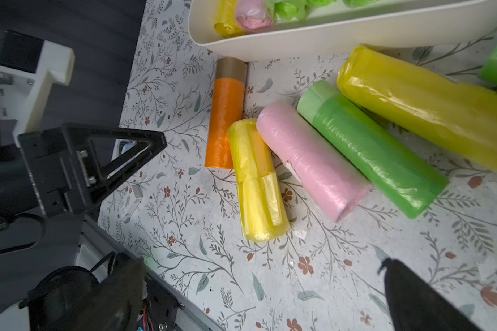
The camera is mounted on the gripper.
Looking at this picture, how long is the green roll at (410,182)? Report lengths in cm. 14.3cm
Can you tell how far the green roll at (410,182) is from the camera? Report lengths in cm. 19.2cm
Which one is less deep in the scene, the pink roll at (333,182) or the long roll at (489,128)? the long roll
